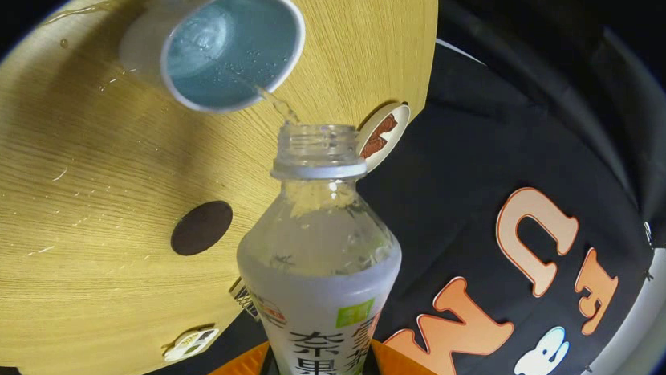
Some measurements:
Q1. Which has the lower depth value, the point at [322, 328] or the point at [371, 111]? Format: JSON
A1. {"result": "point at [322, 328]"}

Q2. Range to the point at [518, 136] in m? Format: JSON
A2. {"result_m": 0.746}

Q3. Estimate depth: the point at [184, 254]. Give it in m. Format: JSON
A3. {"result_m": 0.340}

